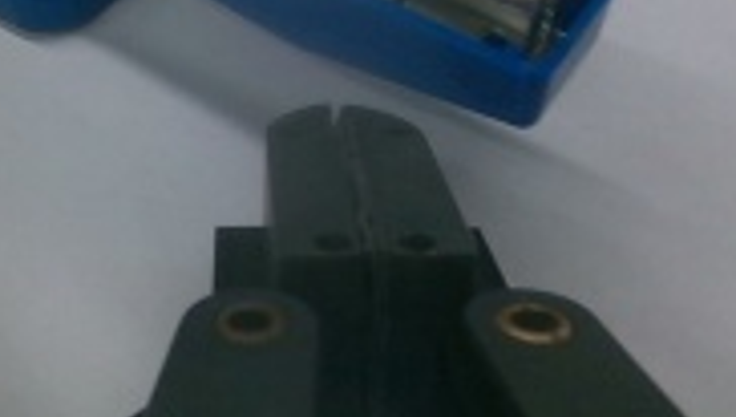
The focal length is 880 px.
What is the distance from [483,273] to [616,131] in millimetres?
80

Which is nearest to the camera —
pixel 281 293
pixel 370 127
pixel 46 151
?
pixel 281 293

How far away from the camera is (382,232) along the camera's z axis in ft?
0.264

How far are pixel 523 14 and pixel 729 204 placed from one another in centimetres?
5.5

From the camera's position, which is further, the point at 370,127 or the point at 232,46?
the point at 232,46

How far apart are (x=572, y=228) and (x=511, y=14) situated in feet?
0.136

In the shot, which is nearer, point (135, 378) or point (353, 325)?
point (353, 325)

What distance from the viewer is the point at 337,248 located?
8.0 centimetres

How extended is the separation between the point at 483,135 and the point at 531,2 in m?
0.040

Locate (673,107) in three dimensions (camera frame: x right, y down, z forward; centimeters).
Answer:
(5.2, -1.8, 15.7)

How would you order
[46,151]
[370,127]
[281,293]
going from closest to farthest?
[281,293] → [370,127] → [46,151]

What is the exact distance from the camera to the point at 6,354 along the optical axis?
0.401 ft

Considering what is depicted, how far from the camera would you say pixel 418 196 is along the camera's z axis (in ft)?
0.285

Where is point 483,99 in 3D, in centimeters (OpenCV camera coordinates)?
(1.5, -1.5, 12.1)

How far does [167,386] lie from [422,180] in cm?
3.7

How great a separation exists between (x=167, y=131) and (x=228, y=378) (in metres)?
0.089

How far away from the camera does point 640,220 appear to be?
0.144 meters

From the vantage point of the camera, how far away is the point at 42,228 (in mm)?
133

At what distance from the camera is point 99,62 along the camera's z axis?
0.152 m

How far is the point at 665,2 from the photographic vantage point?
17.2 centimetres

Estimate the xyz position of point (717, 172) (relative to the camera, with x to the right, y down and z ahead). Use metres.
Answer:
(0.056, -0.006, 0.150)

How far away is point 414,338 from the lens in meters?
0.079

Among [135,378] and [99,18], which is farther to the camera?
[99,18]
